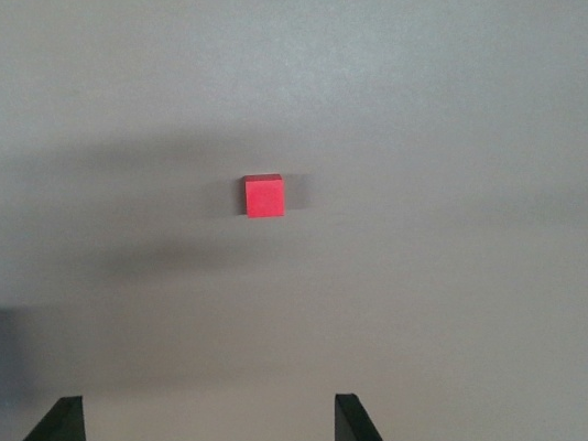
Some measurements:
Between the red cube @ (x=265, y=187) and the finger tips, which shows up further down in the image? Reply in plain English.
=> In the image, the finger tips appear further down.
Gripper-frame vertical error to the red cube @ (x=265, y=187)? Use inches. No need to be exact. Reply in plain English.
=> It's 3 inches up.
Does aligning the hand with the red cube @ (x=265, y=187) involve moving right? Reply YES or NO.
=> YES
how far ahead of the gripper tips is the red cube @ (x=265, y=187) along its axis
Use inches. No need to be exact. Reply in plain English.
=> Roughly 10 inches.
